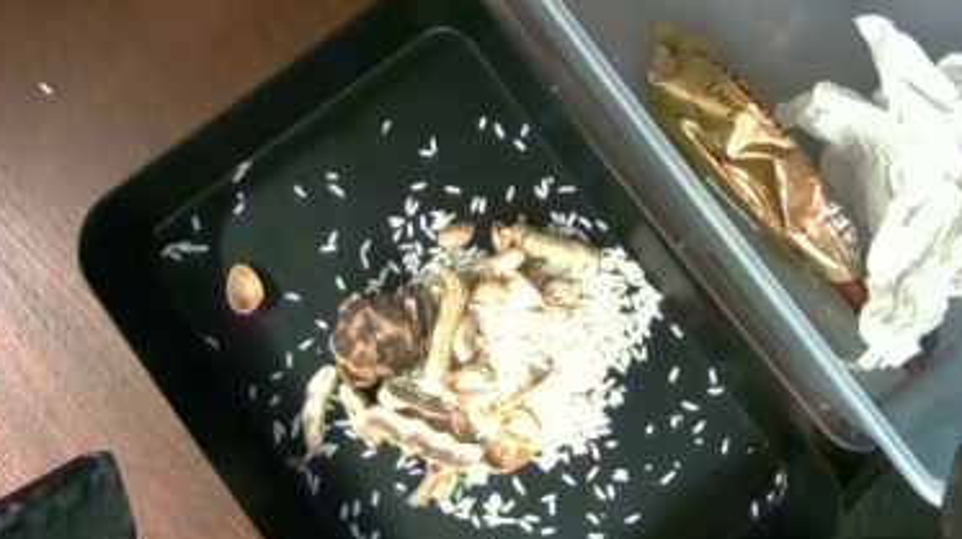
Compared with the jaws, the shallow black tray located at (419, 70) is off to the left.
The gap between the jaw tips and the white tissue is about 11 inches.
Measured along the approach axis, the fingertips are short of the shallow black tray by 11 inches.
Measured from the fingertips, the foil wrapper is 10 inches away.
